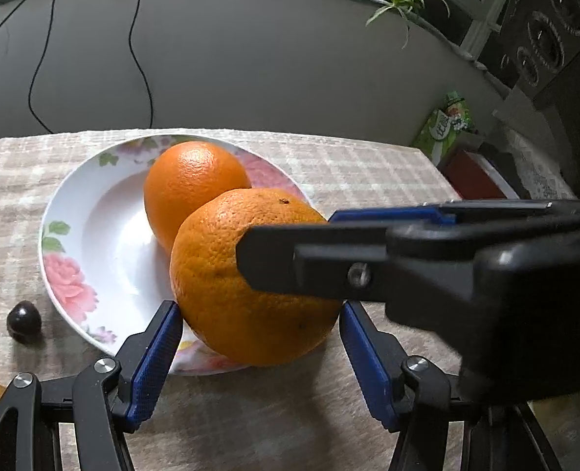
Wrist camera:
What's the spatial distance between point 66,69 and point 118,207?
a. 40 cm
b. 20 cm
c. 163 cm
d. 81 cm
a

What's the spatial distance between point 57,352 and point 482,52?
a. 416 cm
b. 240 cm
b

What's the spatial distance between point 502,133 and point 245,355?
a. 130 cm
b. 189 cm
a

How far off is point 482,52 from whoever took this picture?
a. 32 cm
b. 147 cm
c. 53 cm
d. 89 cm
b

